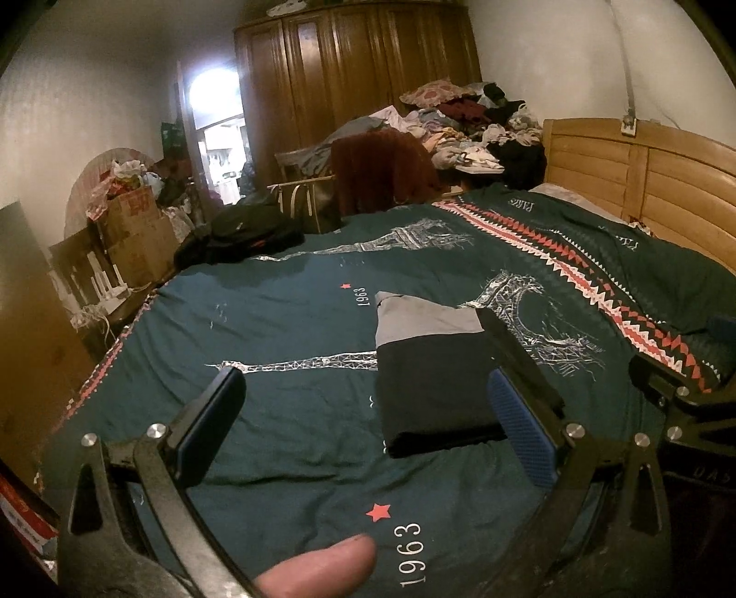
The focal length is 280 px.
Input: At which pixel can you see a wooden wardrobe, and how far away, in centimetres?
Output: (349, 60), 161 centimetres
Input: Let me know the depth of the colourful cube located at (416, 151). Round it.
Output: colourful cube not found
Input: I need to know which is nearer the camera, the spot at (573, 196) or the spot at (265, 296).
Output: the spot at (265, 296)
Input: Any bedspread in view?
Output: yes
